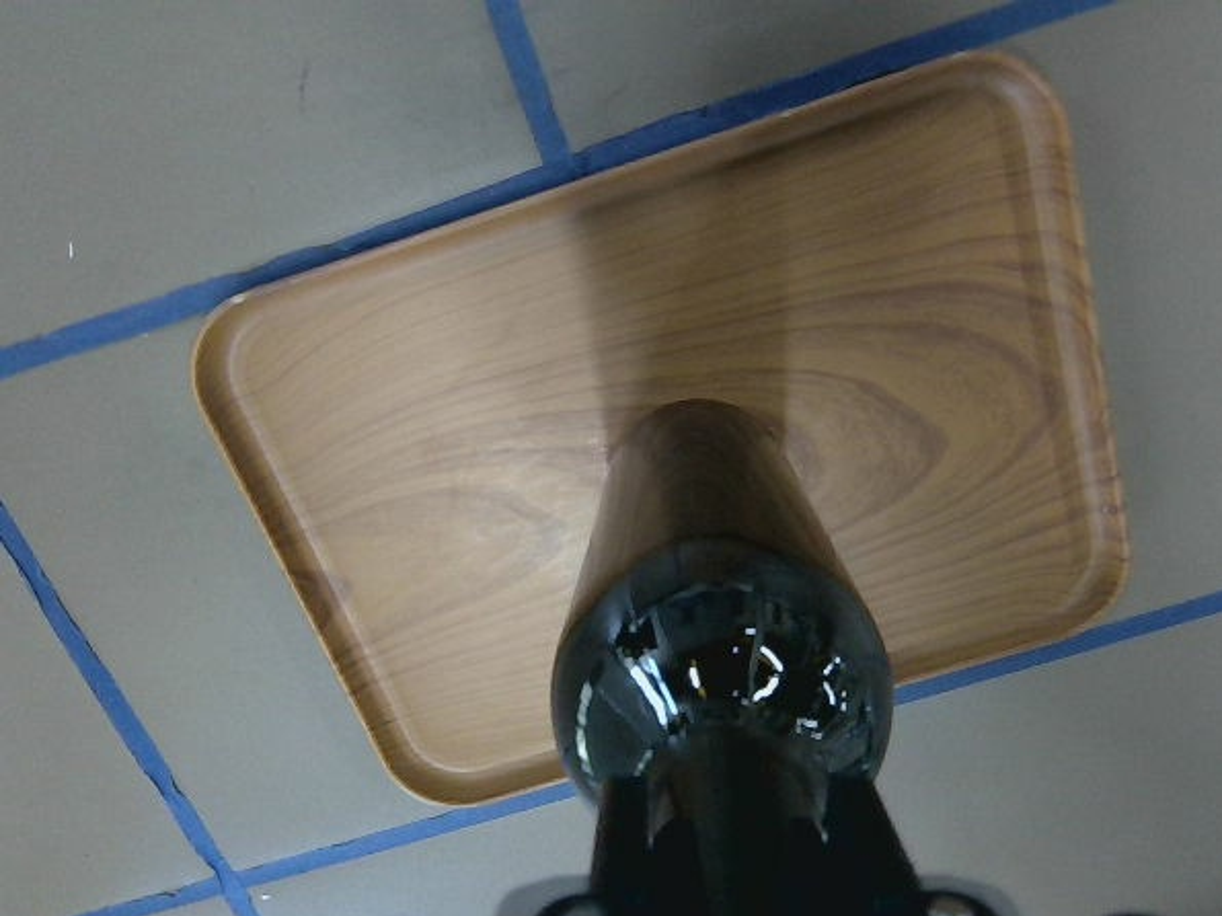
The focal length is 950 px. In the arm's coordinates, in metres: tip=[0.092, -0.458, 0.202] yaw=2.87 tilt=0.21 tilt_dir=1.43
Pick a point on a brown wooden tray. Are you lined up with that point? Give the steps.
Brown wooden tray: at (855, 265)
Going straight down, the gripper lands at: (681, 472)
Offset right in the picture ≈ 0.061 m
Offset up in the picture ≈ 0.074 m
Picture right, in the arm's axes = (cos(yaw), sin(yaw)) = (cos(2.87), sin(2.87)) = (-0.963, 0.268)
Picture up, in the arm's axes = (-sin(yaw), cos(yaw)) = (-0.268, -0.963)
Move = offset right × picture right + offset up × picture up = 0.061 × (-0.963, 0.268) + 0.074 × (-0.268, -0.963) = (-0.079, -0.055) m
New position = tip + move = (0.092, -0.458) + (-0.079, -0.055) = (0.013, -0.513) m
Distance to move = √((-0.079)² + (-0.055)²) = 0.096 m
Lined up (within 0.02 m)? 0.096 ≥ 0.02, so no
